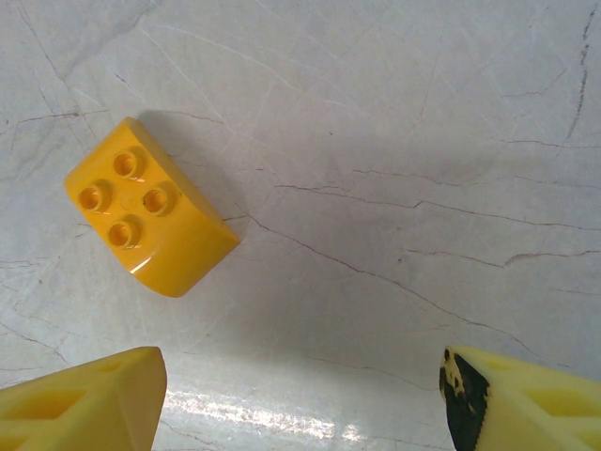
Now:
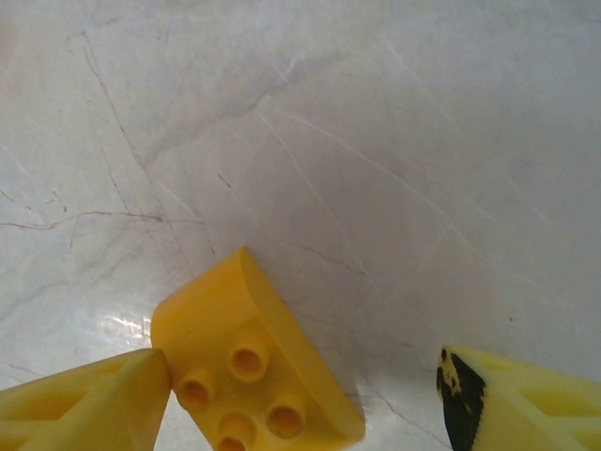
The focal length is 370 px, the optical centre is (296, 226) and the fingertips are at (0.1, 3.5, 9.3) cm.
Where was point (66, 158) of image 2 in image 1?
[7, 85]
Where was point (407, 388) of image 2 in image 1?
[267, 204]
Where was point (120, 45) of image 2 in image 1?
[43, 1]
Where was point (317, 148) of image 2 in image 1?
[181, 43]
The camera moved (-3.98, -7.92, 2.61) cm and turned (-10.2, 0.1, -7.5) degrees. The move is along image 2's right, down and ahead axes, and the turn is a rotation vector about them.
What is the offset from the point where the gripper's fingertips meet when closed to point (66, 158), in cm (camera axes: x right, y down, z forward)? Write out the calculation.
Same point in image 1: (7, 85)
Lens distortion: small
Without the rotation = (7, 85) rotated by (10.2, -0.1, 7.5) degrees = (4, -39)
Shift in y = -39 − 158 = -197 px
Pixels from centre = -39 − 226 = -265 px
Depth = (focal length × move down − pixels from centre × move ahead) / shift = (370 × (-7.92) − (-265) × 2.61) / (-197) = (-2930.4 − (-691.65)) / (-197) = -2238.75 / (-197) = 11.4 cm
Right of the camera = (x − centre x) × depth / focal length = (66 − 296) × 11.4 / 370 = -7.1 cm
Down from the camera = (y − centre y) × depth / focal length = (158 − 226) × 11.4 / 370 = -2.1 cm
From the fingertips = (right, down, depth) − fingertips = (-7.1, -2.1, 11.4) − (0.1, 3.5, 9.3) = (-7.2, -5.6, 2.1) cm
Is that point where the fingertips would close? no
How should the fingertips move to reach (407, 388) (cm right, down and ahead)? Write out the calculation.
Same point in image 1: (267, 204)
Lens distortion: small
Without the rotation = (267, 204) rotated by (10.2, -0.1, 7.5) degrees = (273, 133)
Shift in y = 133 − 388 = -255 px
Pixels from centre = 133 − 226 = -93 px
Depth = (focal length × move down − pixels from centre × move ahead) / shift = (370 × (-7.92) − (-93) × 2.61) / (-255) = (-2930.4 − (-242.73)) / (-255) = -2687.67 / (-255) = 10.5 cm
Right of the camera = (x − centre x) × depth / focal length = (407 − 296) × 10.5 / 370 = 3.1 cm
Down from the camera = (y − centre y) × depth / focal length = (388 − 226) × 10.5 / 370 = 4.6 cm
From the fingertips = (right, down, depth) − fingertips = (3.1, 4.6, 10.5) − (0.1, 3.5, 9.3) = (3.0, 1.1, 1.2) cm
Is that point where the fingertips would close? maybe
